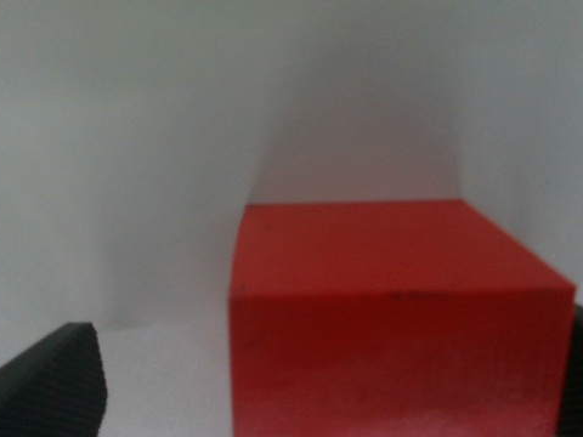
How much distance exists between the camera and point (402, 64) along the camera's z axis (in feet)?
0.399

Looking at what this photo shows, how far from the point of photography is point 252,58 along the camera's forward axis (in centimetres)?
12.0

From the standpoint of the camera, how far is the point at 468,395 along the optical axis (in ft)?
0.302

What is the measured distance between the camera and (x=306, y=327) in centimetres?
8.7

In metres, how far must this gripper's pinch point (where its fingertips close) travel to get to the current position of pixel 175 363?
0.041

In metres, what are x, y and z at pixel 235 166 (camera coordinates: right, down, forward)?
(-0.013, -0.012, 0.127)

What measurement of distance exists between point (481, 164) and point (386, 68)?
0.104 ft

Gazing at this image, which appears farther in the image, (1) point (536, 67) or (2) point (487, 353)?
(1) point (536, 67)

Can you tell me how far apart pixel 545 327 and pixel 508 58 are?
6.2 centimetres

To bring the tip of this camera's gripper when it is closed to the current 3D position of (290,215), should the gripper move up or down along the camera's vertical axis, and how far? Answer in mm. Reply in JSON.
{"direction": "up", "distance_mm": 30}

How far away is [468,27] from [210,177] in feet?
0.217

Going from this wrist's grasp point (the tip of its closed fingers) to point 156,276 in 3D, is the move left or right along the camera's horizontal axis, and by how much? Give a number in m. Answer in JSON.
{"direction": "left", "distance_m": 0.038}

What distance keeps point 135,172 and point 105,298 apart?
0.032 metres

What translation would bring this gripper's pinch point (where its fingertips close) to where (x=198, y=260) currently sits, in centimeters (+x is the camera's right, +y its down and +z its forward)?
(-2.8, -1.9, 1.4)

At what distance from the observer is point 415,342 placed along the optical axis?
8.9cm

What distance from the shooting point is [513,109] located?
4.92 inches

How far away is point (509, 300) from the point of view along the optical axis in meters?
0.088

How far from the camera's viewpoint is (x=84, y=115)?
123mm

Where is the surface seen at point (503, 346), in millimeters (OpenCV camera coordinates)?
(35, 21, 90)

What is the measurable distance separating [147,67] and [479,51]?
2.87 inches

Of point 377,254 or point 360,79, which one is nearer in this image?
point 377,254

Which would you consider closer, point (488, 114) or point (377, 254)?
point (377, 254)

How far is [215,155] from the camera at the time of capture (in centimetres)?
12.6

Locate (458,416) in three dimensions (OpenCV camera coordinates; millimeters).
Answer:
(28, 34, 93)

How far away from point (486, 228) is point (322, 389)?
53 millimetres
